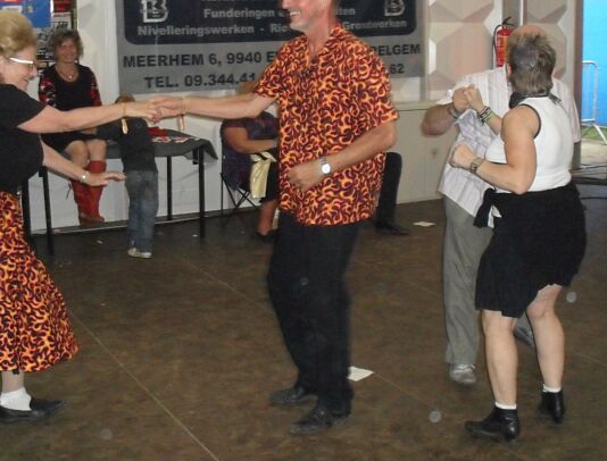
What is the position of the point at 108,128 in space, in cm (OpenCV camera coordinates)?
(-146, -76, 709)

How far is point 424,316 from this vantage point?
216 inches

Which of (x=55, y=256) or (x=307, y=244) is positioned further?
(x=55, y=256)

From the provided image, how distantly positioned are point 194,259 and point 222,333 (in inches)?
67.1

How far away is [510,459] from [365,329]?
171 centimetres

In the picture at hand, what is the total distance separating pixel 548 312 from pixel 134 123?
13.1 ft

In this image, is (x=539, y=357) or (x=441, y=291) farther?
(x=441, y=291)

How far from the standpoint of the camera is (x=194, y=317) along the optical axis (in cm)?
551

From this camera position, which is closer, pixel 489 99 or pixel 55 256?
pixel 489 99

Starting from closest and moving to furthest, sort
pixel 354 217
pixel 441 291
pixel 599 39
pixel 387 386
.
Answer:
pixel 354 217, pixel 387 386, pixel 441 291, pixel 599 39

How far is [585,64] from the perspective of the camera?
1375 cm

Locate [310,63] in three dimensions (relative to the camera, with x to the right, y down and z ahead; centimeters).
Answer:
(3, -65, 365)

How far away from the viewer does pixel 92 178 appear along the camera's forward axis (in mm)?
3947

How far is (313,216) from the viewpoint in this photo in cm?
364

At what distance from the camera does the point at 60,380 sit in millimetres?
4533

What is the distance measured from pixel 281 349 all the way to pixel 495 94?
5.71ft

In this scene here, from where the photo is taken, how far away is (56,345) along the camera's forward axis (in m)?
3.77

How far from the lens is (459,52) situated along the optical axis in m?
9.48

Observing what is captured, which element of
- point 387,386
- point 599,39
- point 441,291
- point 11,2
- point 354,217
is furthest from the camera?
point 599,39

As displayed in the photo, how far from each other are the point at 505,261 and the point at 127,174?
4078 millimetres

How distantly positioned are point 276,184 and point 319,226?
3729 millimetres

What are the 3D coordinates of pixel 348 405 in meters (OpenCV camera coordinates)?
(0.19, 0.72, 3.98)

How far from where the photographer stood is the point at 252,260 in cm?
681
